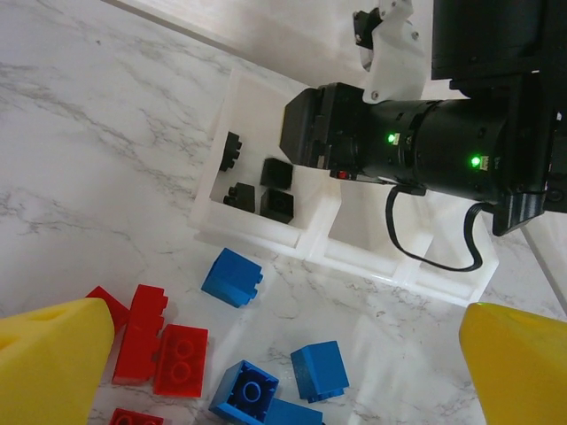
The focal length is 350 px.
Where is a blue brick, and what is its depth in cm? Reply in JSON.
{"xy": [243, 397], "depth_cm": 23.8}
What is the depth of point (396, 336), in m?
0.382
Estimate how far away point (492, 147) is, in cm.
16.6
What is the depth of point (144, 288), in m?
0.256
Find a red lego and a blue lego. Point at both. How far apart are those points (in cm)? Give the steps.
Red lego: pixel (180, 372), depth ≈ 24.7 cm
Blue lego: pixel (233, 276), depth ≈ 29.5 cm
Offset in the image plane ≈ 6.7 cm
Depth offset = 29.5 − 24.7 = 4.8 cm
Straight-line distance = √(offset in the image plane² + depth offset²) = √(6.7² + 4.8²) = 8.2 cm
